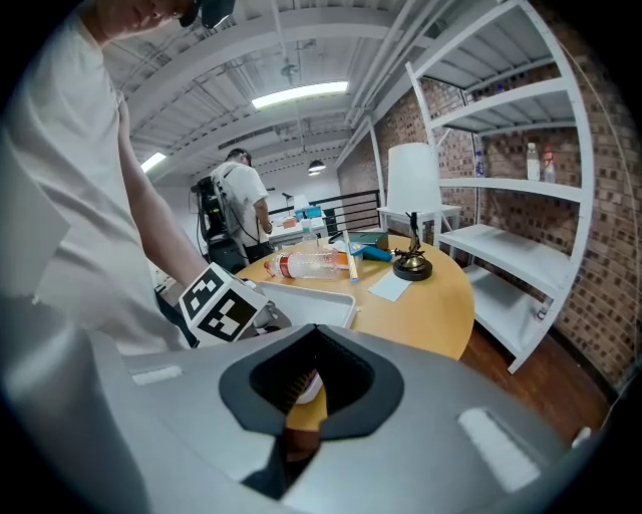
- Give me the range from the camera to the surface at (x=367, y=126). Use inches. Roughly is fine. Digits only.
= 97
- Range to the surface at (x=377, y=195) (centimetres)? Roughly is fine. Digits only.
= 294
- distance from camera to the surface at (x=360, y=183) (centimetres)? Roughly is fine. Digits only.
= 374
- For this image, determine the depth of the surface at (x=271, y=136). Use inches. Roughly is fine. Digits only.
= 110
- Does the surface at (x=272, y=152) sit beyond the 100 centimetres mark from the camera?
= yes
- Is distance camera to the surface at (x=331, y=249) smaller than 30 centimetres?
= no
